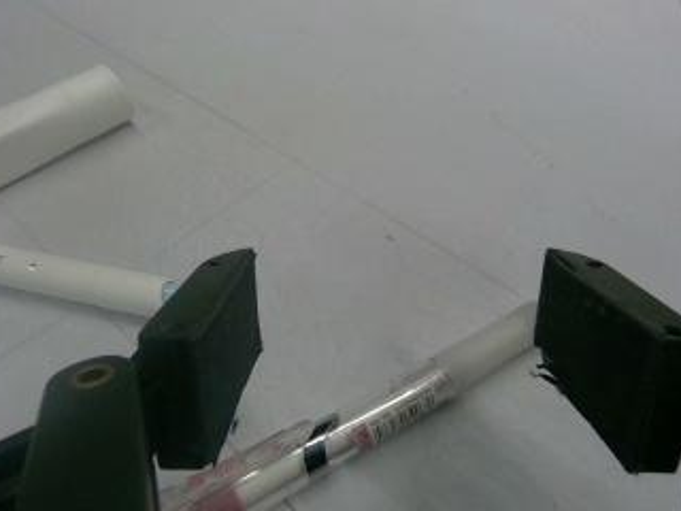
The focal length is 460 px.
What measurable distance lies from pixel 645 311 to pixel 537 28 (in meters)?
0.265

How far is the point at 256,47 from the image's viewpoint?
0.257 meters

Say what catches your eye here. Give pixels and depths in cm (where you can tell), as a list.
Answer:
- short white marker (11, 133): 17.4 cm
- clear pen (386, 409)
- longer white pen (35, 273): 14.1 cm

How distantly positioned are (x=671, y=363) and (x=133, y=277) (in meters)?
0.134

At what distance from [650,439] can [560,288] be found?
0.030m

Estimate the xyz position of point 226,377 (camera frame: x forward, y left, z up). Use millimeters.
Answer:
(80, 19, -21)

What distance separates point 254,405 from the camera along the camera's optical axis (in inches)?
5.05

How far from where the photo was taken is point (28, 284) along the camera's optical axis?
14.2 centimetres

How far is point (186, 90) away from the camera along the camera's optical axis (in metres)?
0.228

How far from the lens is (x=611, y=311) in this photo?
0.237 ft

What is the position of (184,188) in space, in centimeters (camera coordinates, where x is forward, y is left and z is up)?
(18.3, 6.1, 2.6)

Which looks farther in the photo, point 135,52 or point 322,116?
point 135,52

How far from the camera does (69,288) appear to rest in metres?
0.141

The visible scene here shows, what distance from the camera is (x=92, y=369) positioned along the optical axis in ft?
0.218

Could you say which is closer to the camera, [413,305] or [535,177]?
[413,305]

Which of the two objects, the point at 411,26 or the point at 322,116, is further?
the point at 411,26

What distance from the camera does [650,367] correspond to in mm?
64

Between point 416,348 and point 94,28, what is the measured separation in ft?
0.864
